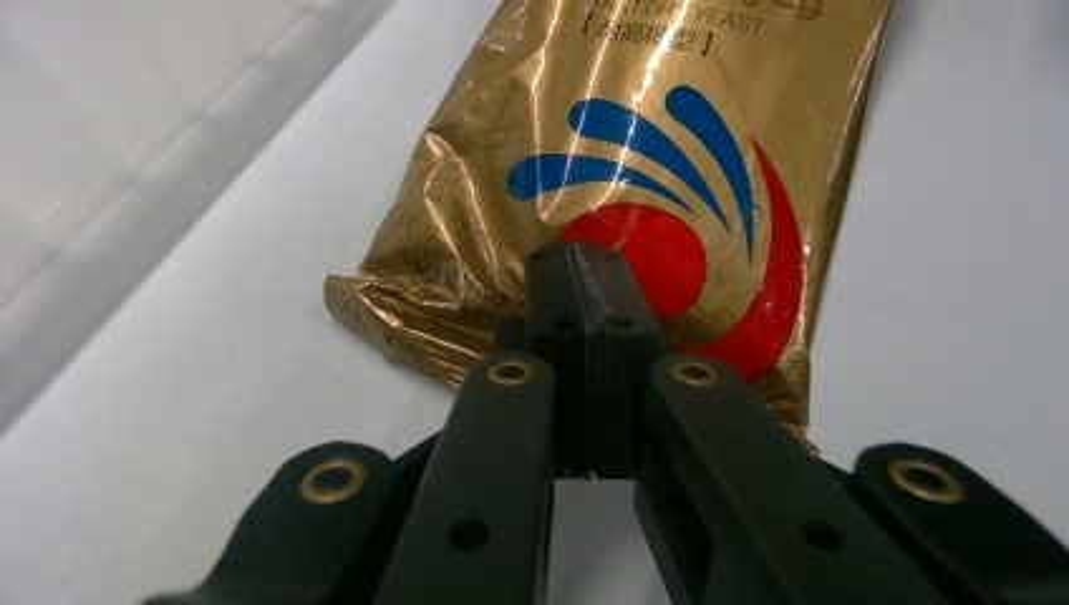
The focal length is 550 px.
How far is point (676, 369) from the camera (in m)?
0.068
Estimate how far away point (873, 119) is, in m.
0.140
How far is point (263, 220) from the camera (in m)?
0.132
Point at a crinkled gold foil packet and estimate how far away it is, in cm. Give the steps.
Pixel: (644, 129)
Opposite edges: (415, 153), (838, 217)
Size in the image = √((838 - 415)² + (217 - 153)²) = 428 px
Physical size ≈ 7.7 cm
Depth = focal length × physical size / size in the image = 550 × 7.7 / 428 = 9.9 cm
